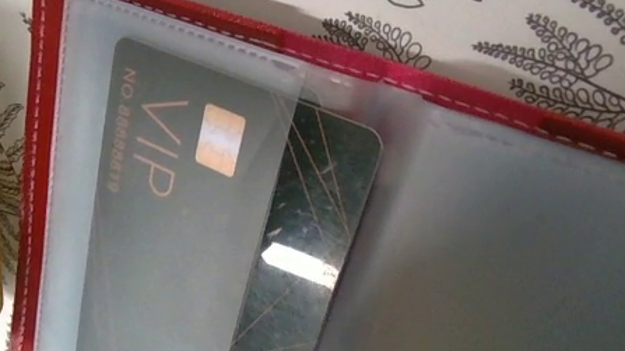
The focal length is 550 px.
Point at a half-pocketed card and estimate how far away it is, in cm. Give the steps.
Pixel: (313, 213)
Edges: (258, 254), (338, 276)
Size in pixels = √((338 − 258)² + (276 − 254)²) = 83 px
Physical size ≈ 1.5 cm
Depth = focal length × physical size / size in pixels = 550 × 1.5 / 83 = 9.9 cm
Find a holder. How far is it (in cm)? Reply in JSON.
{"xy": [38, 144], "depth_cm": 12.2}
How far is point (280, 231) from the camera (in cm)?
9.6
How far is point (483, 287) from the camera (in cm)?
8.3
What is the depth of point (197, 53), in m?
0.097
